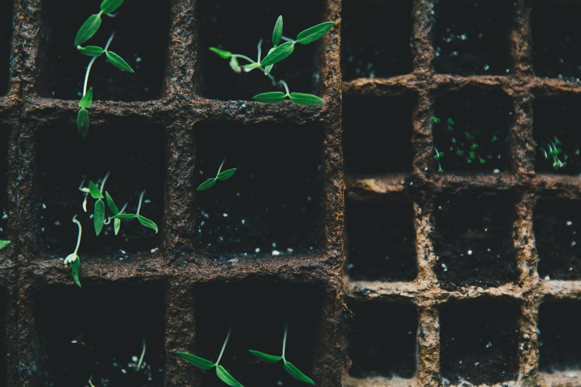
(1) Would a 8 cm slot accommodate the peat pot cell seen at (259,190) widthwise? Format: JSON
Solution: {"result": true}
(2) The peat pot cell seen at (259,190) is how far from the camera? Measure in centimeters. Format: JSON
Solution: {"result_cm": 13.6}
